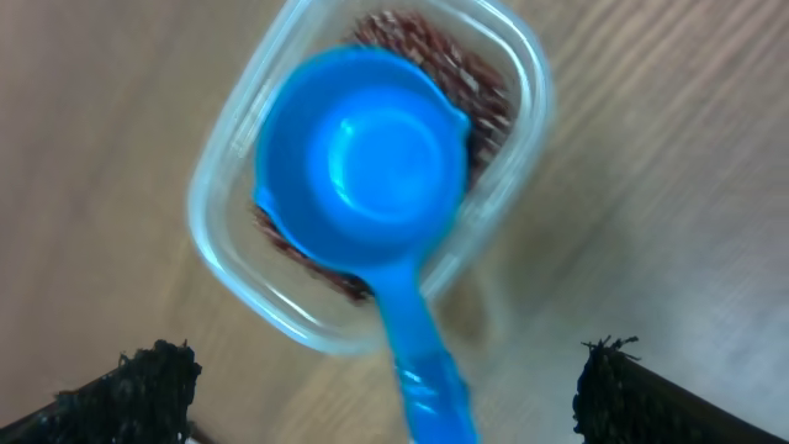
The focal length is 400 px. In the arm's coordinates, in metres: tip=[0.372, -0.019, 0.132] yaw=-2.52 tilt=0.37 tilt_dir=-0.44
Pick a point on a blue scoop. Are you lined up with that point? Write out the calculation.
Blue scoop: at (360, 162)
Spot straight below the gripper: (420, 293)
Error right in the picture ≈ -0.034 m
Error up in the picture ≈ 0.051 m
Picture right, in the arm's axes = (cos(yaw), sin(yaw)) = (cos(-2.52), sin(-2.52)) = (-0.813, -0.582)
Picture up, in the arm's axes = (-sin(yaw), cos(yaw)) = (0.582, -0.813)
Move = error right × picture right + error up × picture up = -0.034 × (-0.813, -0.582) + 0.051 × (0.582, -0.813) = (0.057, -0.022) m
Target = tip + move = (0.372, -0.019) + (0.057, -0.022) = (0.429, -0.041) m
Length of the move = √(0.057² + (-0.022)²) = 0.061 m
Lined up (within 0.02 m)? 0.061 ≥ 0.02, so no
